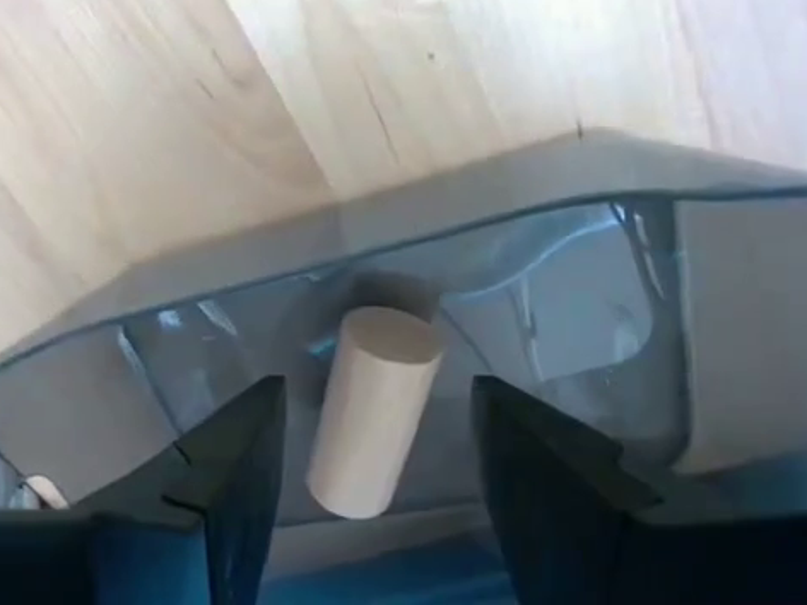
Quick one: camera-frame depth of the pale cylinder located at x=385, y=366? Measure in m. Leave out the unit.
0.144
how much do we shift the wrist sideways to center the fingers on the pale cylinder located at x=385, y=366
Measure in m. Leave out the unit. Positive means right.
+0.005
